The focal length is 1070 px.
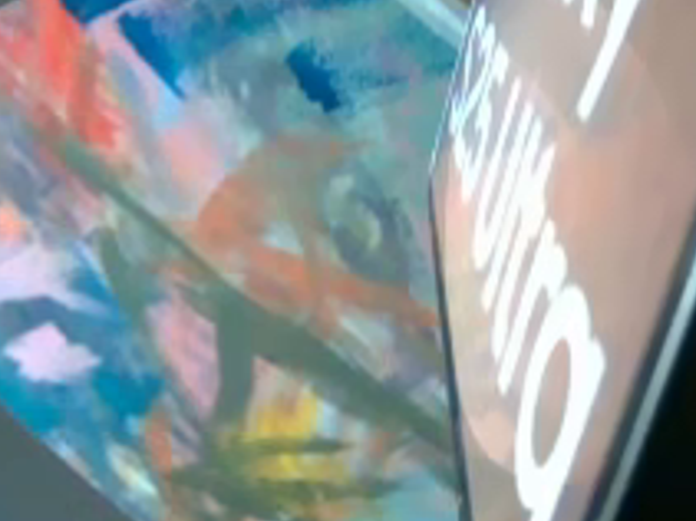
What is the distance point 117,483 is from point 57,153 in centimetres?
58.8

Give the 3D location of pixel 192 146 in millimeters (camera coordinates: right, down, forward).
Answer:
(-145, -110, 1063)

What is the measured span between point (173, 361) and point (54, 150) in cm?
29.9

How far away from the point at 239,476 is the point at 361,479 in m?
0.189

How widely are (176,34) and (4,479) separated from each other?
68.5 centimetres

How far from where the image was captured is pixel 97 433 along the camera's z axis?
1487mm

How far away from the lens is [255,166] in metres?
1.046

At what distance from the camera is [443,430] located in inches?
47.09

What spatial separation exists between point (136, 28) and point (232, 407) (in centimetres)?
51.1

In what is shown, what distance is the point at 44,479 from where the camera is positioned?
362 millimetres

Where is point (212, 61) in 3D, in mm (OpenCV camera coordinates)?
(-117, -178, 984)

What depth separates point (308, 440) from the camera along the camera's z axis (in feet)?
4.291

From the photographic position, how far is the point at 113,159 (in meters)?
1.124

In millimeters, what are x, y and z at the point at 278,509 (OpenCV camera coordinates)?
(-87, 330, 1434)

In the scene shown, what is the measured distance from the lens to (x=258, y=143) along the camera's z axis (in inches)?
40.34

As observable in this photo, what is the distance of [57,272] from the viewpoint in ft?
4.210

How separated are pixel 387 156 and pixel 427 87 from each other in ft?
0.296

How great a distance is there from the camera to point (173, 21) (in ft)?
3.186
